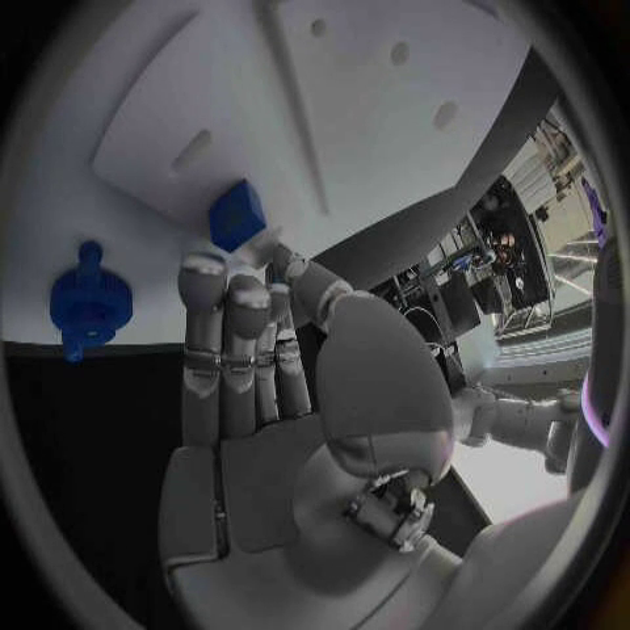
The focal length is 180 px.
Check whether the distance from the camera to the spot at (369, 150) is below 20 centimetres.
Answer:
Yes
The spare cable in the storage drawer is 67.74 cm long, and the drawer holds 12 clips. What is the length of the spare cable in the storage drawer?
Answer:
The spare cable is 67.74 cm long.
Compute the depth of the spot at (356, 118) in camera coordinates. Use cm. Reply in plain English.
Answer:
5.7 centimetres.
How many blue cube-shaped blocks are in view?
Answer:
There is one blue cube-shaped block.
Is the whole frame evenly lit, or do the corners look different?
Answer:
The corners are dark, with a round fisheye-style view in the middle.
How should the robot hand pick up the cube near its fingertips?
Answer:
Pinch it gently on opposite sides.
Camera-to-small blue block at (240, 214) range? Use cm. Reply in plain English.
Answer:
About 6.1 centimetres from the camera.
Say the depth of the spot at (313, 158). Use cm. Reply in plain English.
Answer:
7.1 centimetres, roughly.
